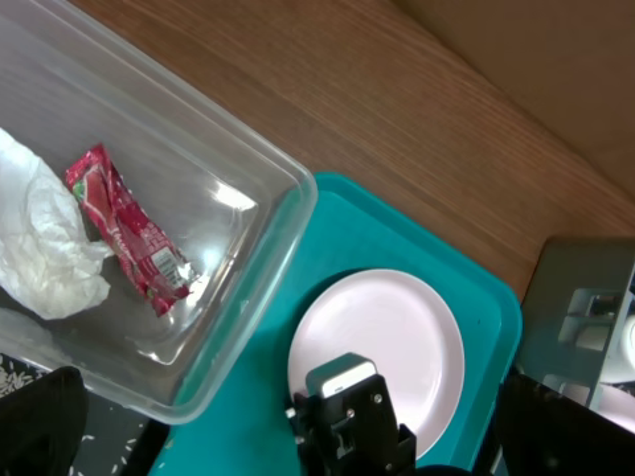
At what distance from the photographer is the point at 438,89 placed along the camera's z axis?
47.5 cm

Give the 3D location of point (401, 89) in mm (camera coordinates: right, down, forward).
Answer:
(87, -156, 456)

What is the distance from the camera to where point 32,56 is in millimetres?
318

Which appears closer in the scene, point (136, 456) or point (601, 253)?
point (136, 456)

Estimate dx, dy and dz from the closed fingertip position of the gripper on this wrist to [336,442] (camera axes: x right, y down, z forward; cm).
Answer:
(1.7, 8.8, 16.2)

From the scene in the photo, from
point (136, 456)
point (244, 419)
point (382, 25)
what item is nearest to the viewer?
point (136, 456)

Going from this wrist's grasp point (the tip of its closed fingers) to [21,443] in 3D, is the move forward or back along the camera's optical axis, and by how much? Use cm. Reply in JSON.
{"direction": "back", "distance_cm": 2.5}

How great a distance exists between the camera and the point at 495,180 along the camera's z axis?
49.8 centimetres

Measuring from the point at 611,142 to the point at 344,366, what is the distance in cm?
44.2

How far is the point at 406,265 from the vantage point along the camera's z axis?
440 mm

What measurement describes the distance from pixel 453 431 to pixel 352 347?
0.152 metres

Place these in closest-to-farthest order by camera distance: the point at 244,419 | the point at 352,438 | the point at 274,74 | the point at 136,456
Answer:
the point at 352,438
the point at 136,456
the point at 244,419
the point at 274,74

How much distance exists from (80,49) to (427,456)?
479 millimetres

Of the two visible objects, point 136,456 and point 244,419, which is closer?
point 136,456

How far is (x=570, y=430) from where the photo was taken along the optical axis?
0.074 m

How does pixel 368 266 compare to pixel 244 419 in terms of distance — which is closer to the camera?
pixel 244 419

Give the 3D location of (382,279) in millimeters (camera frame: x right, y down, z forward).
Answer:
(62, 40, 419)

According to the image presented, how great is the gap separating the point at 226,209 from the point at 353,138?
14.9cm

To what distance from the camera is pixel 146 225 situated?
12.68 inches

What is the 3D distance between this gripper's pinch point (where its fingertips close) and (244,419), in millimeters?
303

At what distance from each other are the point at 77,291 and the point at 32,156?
104 mm

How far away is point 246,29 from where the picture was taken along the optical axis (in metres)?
0.394

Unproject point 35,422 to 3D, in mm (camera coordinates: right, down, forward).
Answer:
(-51, 33, 74)

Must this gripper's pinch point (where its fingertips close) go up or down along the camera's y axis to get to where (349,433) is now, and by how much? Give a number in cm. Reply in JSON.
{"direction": "down", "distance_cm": 8.5}

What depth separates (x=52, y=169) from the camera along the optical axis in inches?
12.64

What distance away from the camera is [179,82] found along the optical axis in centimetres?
26.7

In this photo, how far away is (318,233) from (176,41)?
211 millimetres
